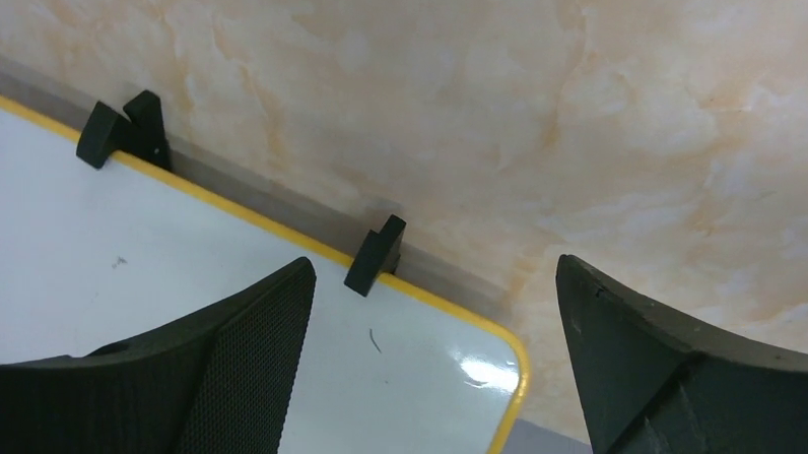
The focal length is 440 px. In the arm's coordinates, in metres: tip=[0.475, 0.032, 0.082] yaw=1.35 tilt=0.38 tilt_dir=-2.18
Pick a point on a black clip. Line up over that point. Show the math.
Black clip: pixel (113, 134)
Where the gripper would land: (483, 168)
Gap right in the picture ≈ -0.173 m
Gap up in the picture ≈ 0.002 m
Picture right, in the arm's axes = (cos(yaw), sin(yaw)) = (cos(1.35), sin(1.35)) = (0.219, 0.976)
Picture up, in the arm's axes = (-sin(yaw), cos(yaw)) = (-0.976, 0.219)
Move = gap right * picture right + gap up * picture up = -0.173 * (0.219, 0.976) + 0.002 * (-0.976, 0.219) = (-0.040, -0.168) m
Target = tip + move = (0.475, 0.032) + (-0.040, -0.168) = (0.435, -0.136) m
Length of the move = sqrt((-0.040)^2 + (-0.168)^2) = 0.173 m
Lined up before moving (within 0.02 m)? 0.173 >= 0.02, so no
